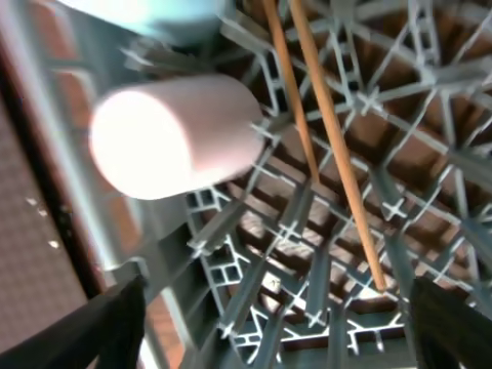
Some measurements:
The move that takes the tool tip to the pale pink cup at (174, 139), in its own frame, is 0.052 metres left, 0.023 metres up and 0.082 metres forward.
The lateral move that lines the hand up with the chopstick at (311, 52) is 0.016 metres right.
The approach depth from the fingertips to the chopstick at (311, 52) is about 0.128 metres.
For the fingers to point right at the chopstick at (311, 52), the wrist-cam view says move up.
